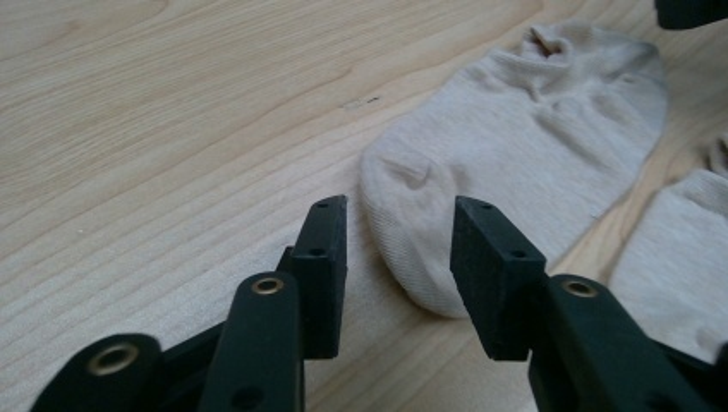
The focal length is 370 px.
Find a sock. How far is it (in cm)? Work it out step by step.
Position in the image: (531, 136)
Endpoints: (455, 76), (581, 232)
Apparent span = sqrt((581 - 455)**2 + (232 - 76)**2) = 201 px
Physical span ~ 8.7 cm
Distance = focal length * physical span / apparent span = 370 * 8.7 / 201 = 16.0 cm
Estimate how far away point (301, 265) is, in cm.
7.3
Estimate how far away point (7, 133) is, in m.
0.14
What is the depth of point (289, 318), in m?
0.06
